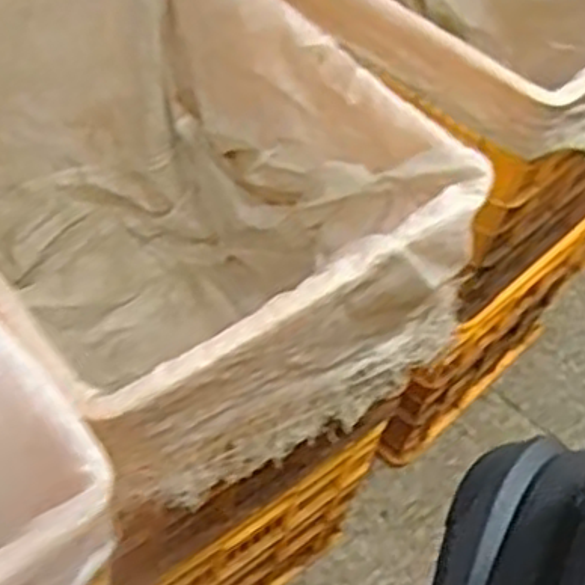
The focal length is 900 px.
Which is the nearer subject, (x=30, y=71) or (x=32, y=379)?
(x=32, y=379)

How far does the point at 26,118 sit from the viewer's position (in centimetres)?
125.8

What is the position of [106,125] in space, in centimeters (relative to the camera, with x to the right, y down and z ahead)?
(-26.1, -23.4, 124.3)

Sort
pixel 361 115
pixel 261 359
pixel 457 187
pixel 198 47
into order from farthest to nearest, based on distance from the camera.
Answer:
pixel 198 47, pixel 361 115, pixel 457 187, pixel 261 359

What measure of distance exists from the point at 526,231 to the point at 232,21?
1.606ft

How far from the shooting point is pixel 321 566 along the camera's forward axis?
1.470 m

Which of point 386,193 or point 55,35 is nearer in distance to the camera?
point 386,193

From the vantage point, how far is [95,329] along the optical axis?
45.68 inches

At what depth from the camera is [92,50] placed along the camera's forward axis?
1200 mm

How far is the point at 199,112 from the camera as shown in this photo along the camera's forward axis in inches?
45.88

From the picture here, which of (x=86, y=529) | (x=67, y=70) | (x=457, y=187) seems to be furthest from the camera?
(x=67, y=70)

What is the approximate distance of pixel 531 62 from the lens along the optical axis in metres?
1.461

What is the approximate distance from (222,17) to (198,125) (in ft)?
0.552

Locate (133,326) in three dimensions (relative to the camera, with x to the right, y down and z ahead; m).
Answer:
(-0.212, 0.045, 1.190)

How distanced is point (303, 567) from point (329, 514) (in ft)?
0.538

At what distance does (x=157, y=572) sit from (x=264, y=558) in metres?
0.272

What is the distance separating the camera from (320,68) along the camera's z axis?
984 mm

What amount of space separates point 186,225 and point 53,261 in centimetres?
19.1

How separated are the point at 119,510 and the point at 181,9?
0.621 metres

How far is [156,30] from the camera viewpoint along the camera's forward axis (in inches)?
45.01

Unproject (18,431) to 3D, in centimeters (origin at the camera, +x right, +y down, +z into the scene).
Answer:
(-21.0, 10.7, 68.4)

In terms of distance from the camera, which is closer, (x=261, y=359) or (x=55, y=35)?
(x=261, y=359)

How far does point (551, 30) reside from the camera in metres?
1.413
